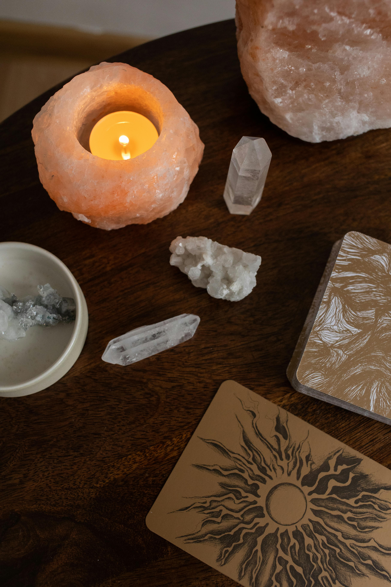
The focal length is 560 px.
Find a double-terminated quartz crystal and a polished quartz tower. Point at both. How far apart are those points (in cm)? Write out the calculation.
Double-terminated quartz crystal: pixel (150, 340), depth ~ 31.4 cm
Polished quartz tower: pixel (247, 175), depth ~ 30.6 cm
Gap across the image ~ 10.5 cm
Depth gap = 31.4 - 30.6 = 0.8 cm
Total distance = sqrt(gap across the image**2 + depth gap**2) = sqrt(10.5**2 + 0.8**2) = 10.5 cm
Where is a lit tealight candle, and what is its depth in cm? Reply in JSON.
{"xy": [122, 135], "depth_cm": 31.8}
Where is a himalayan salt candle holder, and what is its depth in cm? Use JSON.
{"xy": [115, 178], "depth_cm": 29.0}
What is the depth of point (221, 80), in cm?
36.8
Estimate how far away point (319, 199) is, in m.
0.348
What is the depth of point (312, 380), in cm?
30.4
